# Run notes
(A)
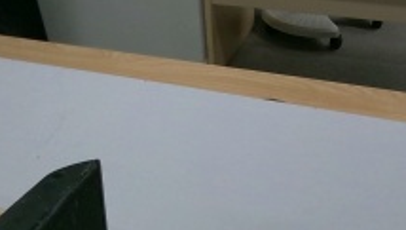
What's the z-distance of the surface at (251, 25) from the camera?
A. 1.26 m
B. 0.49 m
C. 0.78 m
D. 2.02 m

D.

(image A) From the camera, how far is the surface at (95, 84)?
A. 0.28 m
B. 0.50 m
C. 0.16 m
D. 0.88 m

B.

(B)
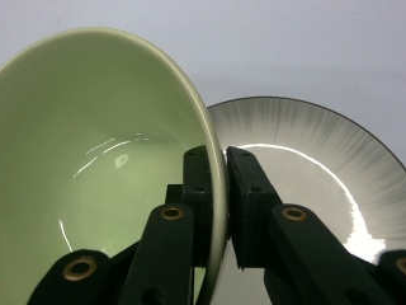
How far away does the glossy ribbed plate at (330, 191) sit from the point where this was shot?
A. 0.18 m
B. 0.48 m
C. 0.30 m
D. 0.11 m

A.

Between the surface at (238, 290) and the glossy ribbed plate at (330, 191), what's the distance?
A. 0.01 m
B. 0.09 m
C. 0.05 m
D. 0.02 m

B.

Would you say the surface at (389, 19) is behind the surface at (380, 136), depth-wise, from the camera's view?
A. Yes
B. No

A.

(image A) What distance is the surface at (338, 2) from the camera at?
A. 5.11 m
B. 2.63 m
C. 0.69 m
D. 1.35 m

D.

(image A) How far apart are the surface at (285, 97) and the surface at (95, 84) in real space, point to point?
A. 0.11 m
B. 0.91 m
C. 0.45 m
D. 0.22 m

D.

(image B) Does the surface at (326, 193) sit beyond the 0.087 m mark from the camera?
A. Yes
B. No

A.

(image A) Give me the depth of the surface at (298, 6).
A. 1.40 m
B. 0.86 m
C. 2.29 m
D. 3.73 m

A.

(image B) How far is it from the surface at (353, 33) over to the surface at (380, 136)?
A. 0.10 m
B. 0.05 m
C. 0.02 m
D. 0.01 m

A.

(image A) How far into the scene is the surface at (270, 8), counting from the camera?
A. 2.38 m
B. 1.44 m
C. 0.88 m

B.

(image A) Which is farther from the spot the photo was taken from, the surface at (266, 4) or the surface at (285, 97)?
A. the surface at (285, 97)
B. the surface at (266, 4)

B.

